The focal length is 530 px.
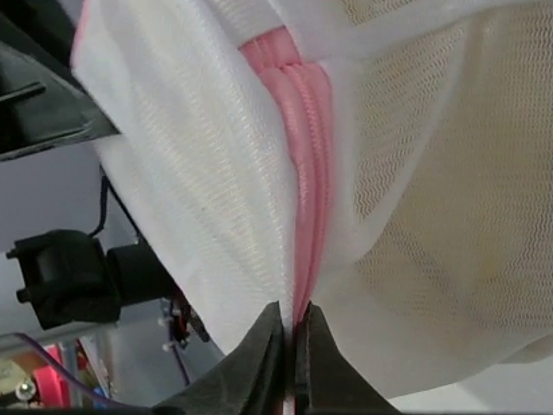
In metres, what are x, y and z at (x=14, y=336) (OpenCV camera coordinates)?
(-0.234, 0.115, 0.477)

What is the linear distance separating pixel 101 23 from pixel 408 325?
0.141m

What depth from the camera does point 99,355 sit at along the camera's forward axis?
1080 millimetres

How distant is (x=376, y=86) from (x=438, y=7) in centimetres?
2.3

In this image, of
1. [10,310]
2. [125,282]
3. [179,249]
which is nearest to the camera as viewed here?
[179,249]

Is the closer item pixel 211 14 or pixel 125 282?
pixel 211 14

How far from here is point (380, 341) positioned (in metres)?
0.159

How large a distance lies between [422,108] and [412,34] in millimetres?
18

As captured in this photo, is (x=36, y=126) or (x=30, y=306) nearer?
(x=36, y=126)

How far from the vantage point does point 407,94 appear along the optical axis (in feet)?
0.421

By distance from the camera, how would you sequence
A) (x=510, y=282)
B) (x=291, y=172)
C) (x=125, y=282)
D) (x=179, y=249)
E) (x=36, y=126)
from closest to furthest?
1. (x=291, y=172)
2. (x=510, y=282)
3. (x=179, y=249)
4. (x=36, y=126)
5. (x=125, y=282)

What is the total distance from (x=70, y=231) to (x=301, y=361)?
47.2 centimetres

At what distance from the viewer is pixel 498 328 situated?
0.521ft

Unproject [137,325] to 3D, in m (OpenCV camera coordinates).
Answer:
(-0.203, 0.174, 0.777)

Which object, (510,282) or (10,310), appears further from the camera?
(10,310)

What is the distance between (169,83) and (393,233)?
7.8 centimetres

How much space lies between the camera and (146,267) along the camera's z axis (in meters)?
0.538

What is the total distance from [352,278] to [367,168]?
3.8 centimetres

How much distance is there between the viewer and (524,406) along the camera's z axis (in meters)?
0.222

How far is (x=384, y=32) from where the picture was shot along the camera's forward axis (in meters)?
0.123

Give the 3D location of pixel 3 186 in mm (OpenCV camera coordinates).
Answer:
(-373, -28, 749)

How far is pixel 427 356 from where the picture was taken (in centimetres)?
16.3

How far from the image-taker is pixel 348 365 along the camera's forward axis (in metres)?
0.095
